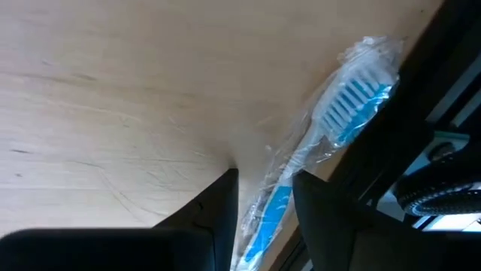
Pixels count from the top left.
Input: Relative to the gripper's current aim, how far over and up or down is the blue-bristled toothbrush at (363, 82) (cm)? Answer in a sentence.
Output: The horizontal and vertical correction to target the blue-bristled toothbrush at (363, 82) is 3.4 cm to the right and 4.3 cm up.
